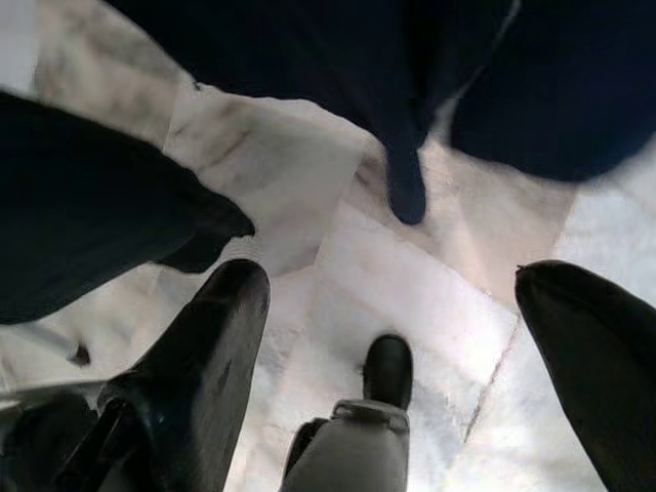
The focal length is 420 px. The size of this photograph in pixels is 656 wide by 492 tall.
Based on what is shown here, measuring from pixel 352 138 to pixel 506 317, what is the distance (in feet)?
1.158

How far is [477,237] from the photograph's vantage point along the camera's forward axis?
0.604 m

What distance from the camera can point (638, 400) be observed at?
6.4 cm

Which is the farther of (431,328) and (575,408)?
(431,328)

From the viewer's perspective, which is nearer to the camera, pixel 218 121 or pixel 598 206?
pixel 598 206

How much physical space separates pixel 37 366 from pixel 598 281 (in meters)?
0.925

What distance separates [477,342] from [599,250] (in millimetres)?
213

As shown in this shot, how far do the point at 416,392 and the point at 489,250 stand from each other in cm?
23.4

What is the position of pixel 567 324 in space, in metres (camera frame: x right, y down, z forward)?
(0.047, 0.017, 0.081)

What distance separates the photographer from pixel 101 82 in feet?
2.660

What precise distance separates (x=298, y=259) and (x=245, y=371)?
0.572m

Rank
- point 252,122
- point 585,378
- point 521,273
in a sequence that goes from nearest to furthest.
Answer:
point 585,378 < point 521,273 < point 252,122

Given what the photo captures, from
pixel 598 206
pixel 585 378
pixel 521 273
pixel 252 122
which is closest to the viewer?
pixel 585 378

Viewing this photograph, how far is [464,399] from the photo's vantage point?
0.594 metres

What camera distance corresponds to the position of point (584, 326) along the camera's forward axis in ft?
0.247

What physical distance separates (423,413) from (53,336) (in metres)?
0.610

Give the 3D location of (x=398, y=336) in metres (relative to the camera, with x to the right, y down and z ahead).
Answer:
(0.102, 0.143, 0.617)

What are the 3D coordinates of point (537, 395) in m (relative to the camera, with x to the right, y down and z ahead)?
(0.292, 0.217, 0.576)

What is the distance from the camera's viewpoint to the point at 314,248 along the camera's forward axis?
0.653 metres

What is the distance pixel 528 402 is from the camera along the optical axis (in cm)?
57.8

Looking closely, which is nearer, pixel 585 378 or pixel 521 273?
pixel 585 378

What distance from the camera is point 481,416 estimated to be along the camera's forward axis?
58.9cm

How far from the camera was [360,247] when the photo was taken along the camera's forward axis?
0.638 meters
